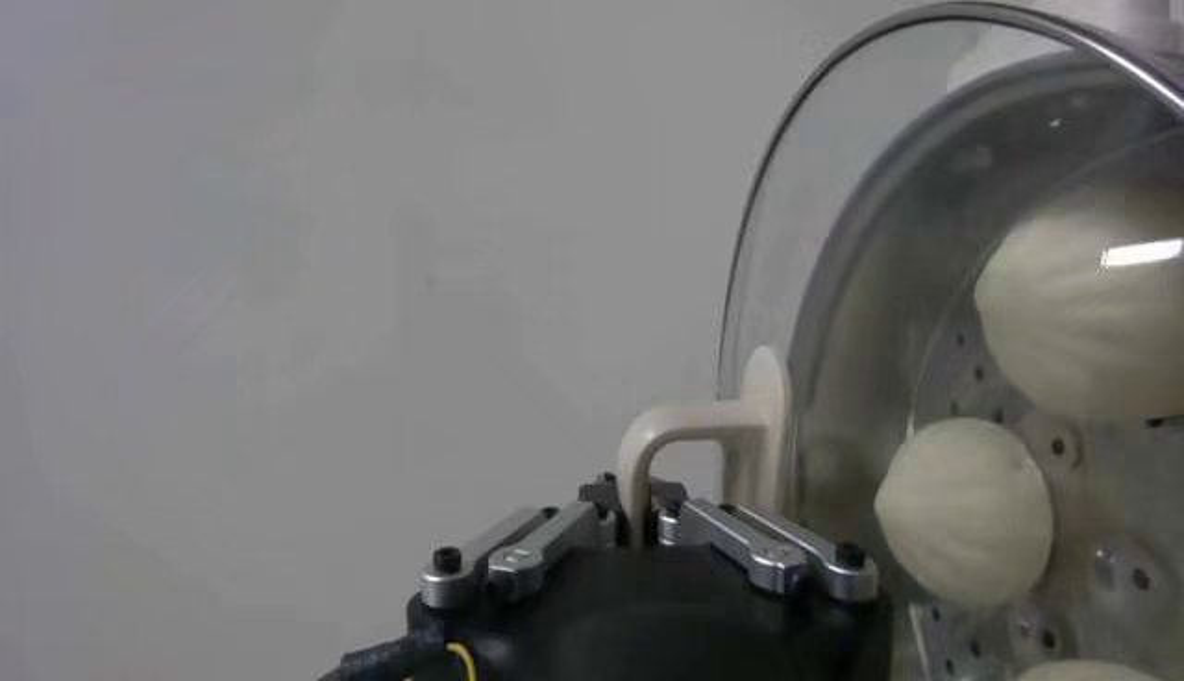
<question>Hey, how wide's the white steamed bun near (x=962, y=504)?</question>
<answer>6.4 cm</answer>
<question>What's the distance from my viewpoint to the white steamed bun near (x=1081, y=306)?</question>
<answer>17.8 cm</answer>
